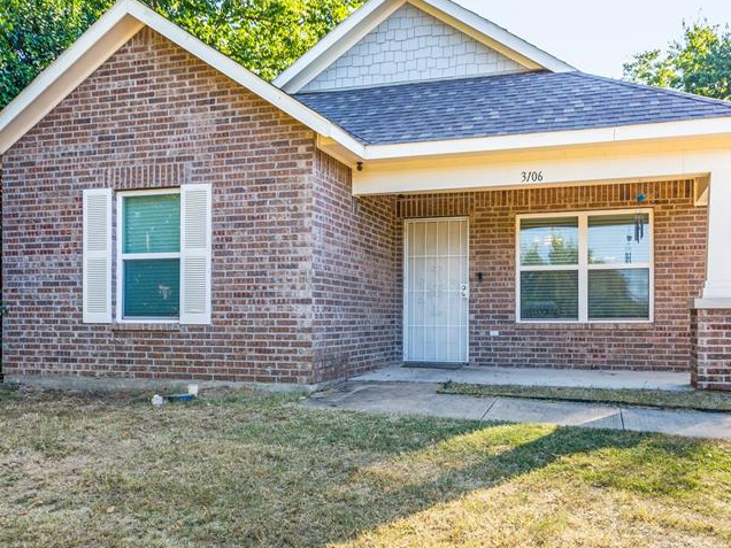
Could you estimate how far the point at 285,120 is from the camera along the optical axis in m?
6.93

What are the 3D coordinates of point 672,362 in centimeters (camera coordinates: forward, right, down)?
(777, 440, 126)

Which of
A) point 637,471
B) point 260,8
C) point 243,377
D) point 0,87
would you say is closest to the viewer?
point 637,471

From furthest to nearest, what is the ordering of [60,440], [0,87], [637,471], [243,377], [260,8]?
[260,8], [0,87], [243,377], [60,440], [637,471]

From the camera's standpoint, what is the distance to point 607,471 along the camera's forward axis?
11.4 feet

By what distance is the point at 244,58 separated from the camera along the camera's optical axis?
16922mm

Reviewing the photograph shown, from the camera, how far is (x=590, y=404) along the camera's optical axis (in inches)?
214

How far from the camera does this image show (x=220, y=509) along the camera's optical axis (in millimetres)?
3178

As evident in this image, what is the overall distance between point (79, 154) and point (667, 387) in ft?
25.4

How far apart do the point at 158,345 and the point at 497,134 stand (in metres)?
4.82

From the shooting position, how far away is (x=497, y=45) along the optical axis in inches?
358

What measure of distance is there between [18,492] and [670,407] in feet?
17.4

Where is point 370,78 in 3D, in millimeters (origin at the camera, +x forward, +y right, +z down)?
(9963, 127, -3266)

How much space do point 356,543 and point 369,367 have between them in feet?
17.9

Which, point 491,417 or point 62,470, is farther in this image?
point 491,417

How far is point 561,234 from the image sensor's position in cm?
843

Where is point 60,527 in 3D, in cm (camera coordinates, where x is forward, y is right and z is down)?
(306, -157, 133)

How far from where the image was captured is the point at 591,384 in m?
6.63

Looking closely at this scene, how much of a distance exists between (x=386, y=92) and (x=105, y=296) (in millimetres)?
5180

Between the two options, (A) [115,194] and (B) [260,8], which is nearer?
(A) [115,194]

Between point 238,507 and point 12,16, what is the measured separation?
9154 mm

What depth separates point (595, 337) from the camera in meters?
8.15

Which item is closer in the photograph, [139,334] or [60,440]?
[60,440]
